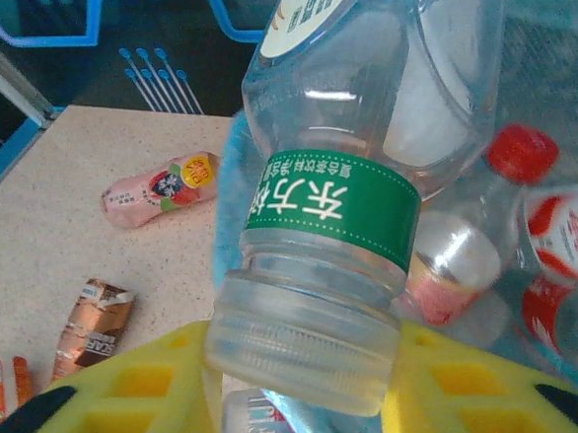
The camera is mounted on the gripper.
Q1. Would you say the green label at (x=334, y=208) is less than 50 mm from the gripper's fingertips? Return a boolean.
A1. true

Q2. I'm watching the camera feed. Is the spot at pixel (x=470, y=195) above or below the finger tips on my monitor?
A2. above

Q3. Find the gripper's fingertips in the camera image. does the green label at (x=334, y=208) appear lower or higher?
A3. higher

